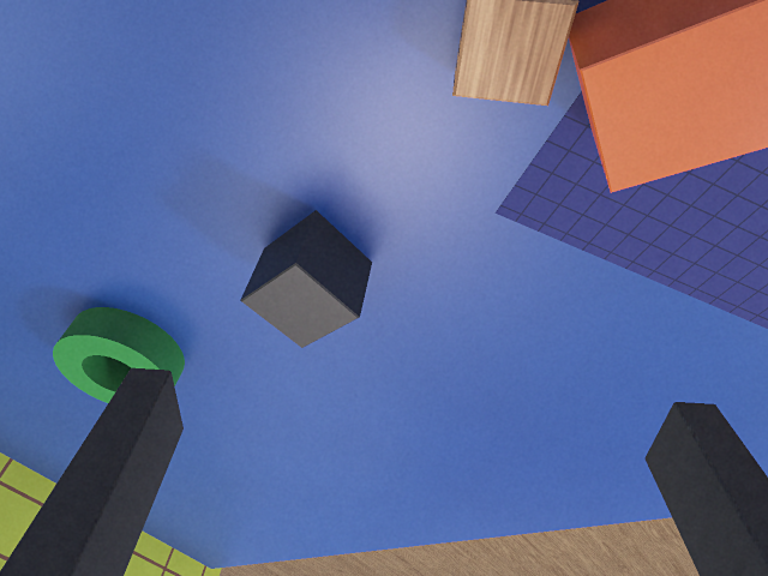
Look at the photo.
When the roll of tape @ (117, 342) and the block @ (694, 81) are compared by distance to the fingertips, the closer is the block.
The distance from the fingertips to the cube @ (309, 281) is 3.9 in.
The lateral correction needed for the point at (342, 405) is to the left.
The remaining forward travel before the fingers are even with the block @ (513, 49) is 3.3 in.
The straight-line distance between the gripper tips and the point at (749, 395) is 8.5 in.
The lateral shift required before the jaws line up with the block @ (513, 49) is 1.0 in to the right.
